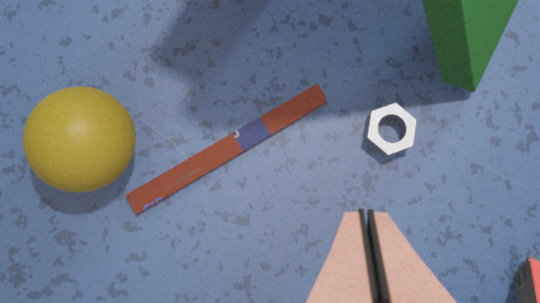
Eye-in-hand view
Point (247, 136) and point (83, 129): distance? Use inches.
2.7

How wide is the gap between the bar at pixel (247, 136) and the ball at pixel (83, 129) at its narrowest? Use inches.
0.4

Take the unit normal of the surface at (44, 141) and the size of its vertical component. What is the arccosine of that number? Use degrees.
26

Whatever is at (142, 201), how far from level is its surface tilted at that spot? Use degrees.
1

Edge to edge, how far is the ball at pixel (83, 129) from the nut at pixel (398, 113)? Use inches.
3.6

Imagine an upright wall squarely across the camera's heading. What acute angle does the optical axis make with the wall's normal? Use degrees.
82

